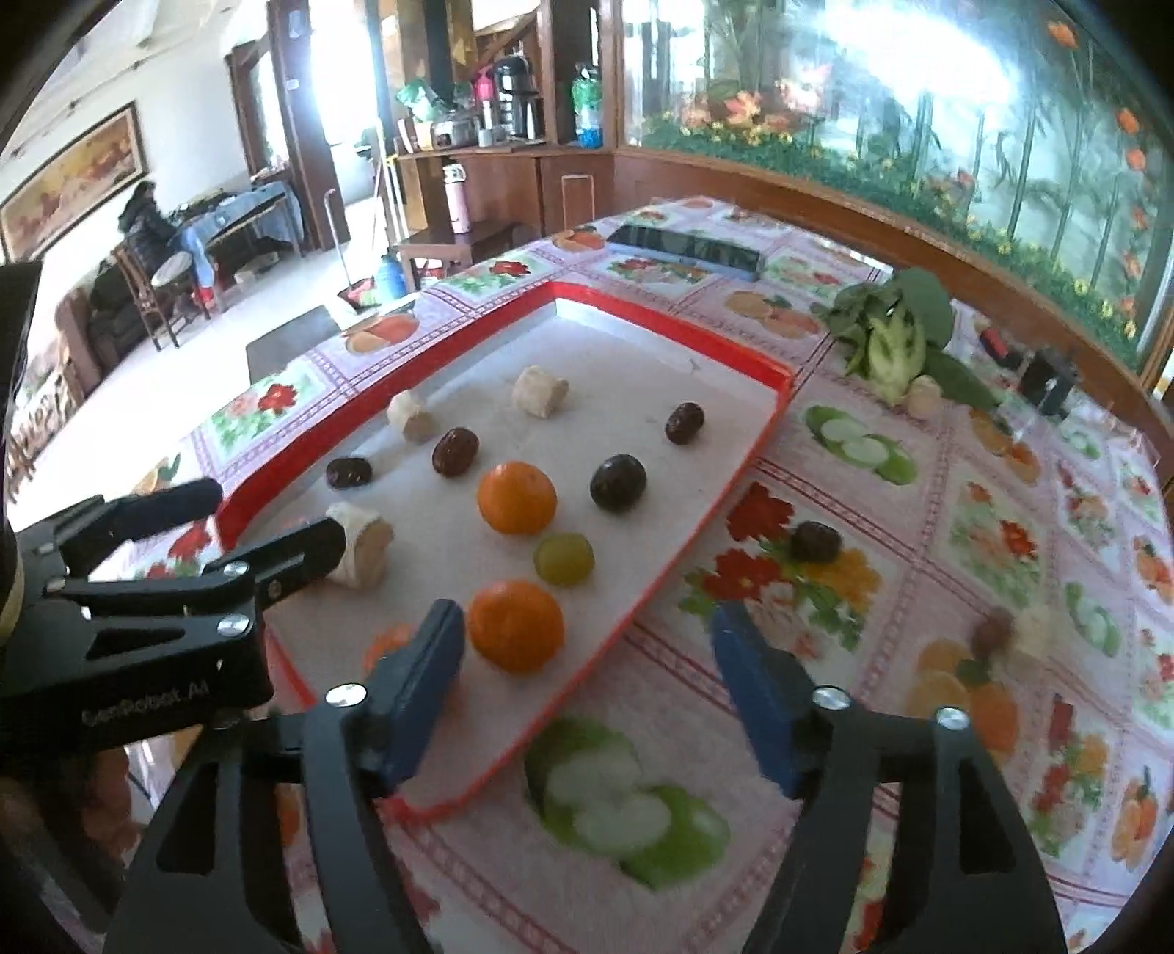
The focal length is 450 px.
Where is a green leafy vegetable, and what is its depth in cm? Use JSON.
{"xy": [899, 338], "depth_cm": 26.7}
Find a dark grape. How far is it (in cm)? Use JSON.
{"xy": [618, 481], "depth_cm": 20.6}
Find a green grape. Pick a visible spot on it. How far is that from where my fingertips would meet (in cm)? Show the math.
Where the fingertips would meet: at (586, 614), depth ≈ 12.9 cm
Green grape: at (563, 558), depth ≈ 18.6 cm
Ahead = object depth − fingertip depth = 18.6 − 12.9 = 5.7 cm
Right of the fingertips ≈ -0.9 cm
Down from the fingertips ≈ -0.8 cm
Straight-line distance = √(ahead² + right² + down²) = √(5.7² + (-0.9)² + (-0.8)²) = 5.8 cm
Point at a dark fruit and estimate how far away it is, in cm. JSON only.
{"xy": [815, 541], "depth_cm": 19.0}
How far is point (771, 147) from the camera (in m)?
0.884
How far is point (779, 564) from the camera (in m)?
0.197
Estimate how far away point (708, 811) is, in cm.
13.2
